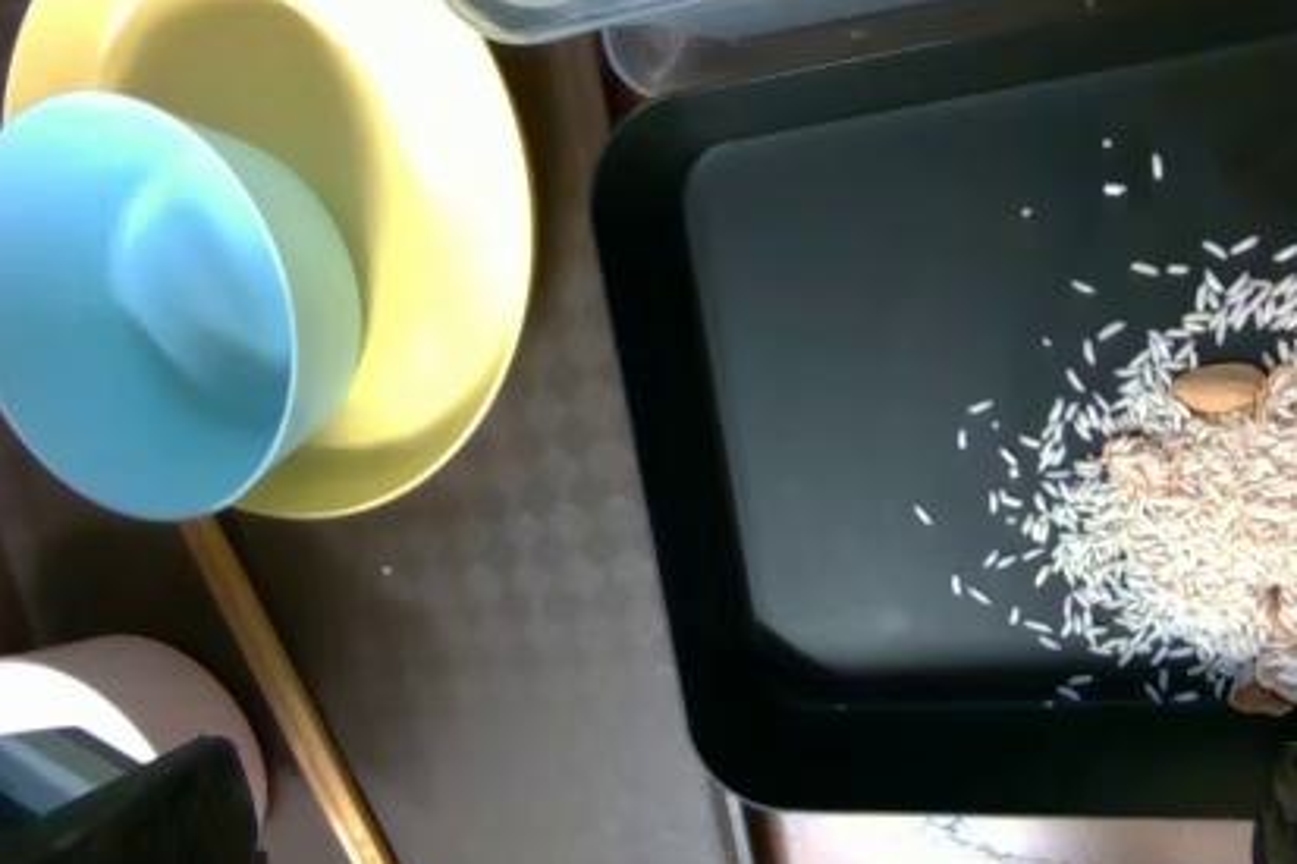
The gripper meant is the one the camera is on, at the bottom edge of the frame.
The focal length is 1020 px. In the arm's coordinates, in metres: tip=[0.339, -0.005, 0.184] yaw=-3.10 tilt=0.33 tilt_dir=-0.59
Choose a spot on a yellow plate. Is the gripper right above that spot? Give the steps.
Yellow plate: pixel (243, 7)
Spot straight below the gripper: (936, 425)
Gap right in the picture ≈ -0.206 m
Gap up in the picture ≈ 0.115 m
Picture right, in the arm's axes = (cos(yaw), sin(yaw)) = (cos(-3.10), sin(-3.10)) = (-0.999, -0.042)
Picture up, in the arm's axes = (-sin(yaw), cos(yaw)) = (0.042, -0.999)
Move = gap right × picture right + gap up × picture up = -0.206 × (-0.999, -0.042) + 0.115 × (0.042, -0.999) = (0.211, -0.106) m
Target = tip + move = (0.339, -0.005) + (0.211, -0.106) = (0.550, -0.111) m
Distance to move = √(0.211² + (-0.106)²) = 0.236 m
Lined up (within 0.02 m)? 0.236 ≥ 0.02, so no
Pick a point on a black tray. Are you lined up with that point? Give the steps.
Black tray: pixel (836, 274)
Spot straight below the gripper: (936, 425)
Gap right in the picture ≈ -0.028 m
Gap up in the picture ≈ 0.039 m
Picture right, in the arm's axes = (cos(yaw), sin(yaw)) = (cos(-3.10), sin(-3.10)) = (-0.999, -0.042)
Picture up, in the arm's axes = (-sin(yaw), cos(yaw)) = (0.042, -0.999)
Move = gap right × picture right + gap up × picture up = -0.028 × (-0.999, -0.042) + 0.039 × (0.042, -0.999) = (0.030, -0.038) m
Target = tip + move = (0.339, -0.005) + (0.030, -0.038) = (0.369, -0.043) m
Distance to move = √(0.030² + (-0.038)²) = 0.048 m
Lined up (within 0.02 m)? 0.048 ≥ 0.02, so no
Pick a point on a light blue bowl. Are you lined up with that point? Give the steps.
Light blue bowl: pixel (155, 268)
Spot straight below the gripper: (936, 425)
Gap right in the picture ≈ -0.254 m
Gap up in the picture ≈ 0.038 m
Picture right, in the arm's axes = (cos(yaw), sin(yaw)) = (cos(-3.10), sin(-3.10)) = (-0.999, -0.042)
Picture up, in the arm's axes = (-sin(yaw), cos(yaw)) = (0.042, -0.999)
Move = gap right × picture right + gap up × picture up = -0.254 × (-0.999, -0.042) + 0.038 × (0.042, -0.999) = (0.255, -0.027) m
Target = tip + move = (0.339, -0.005) + (0.255, -0.027) = (0.594, -0.032) m
Distance to move = √(0.255² + (-0.027)²) = 0.256 m
Lined up (within 0.02 m)? 0.256 ≥ 0.02, so no
